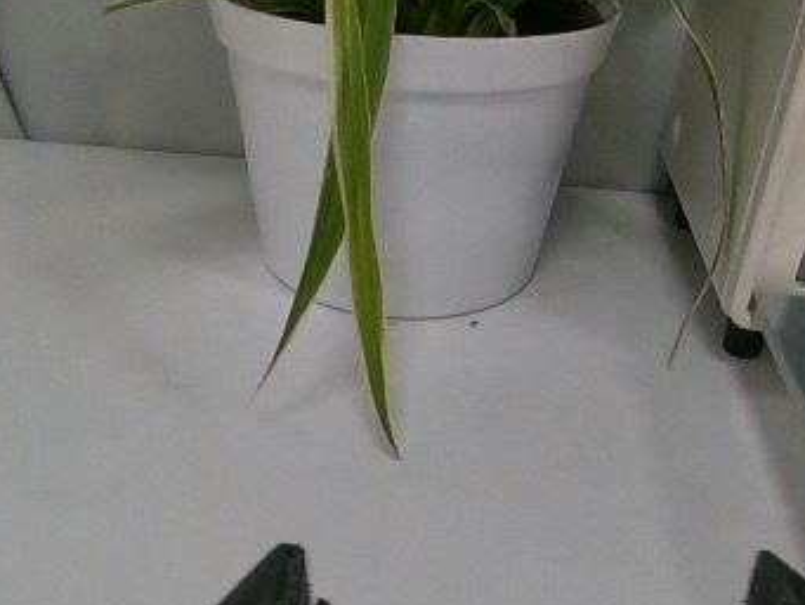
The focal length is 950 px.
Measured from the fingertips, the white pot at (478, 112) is 29.5 centimeters away.
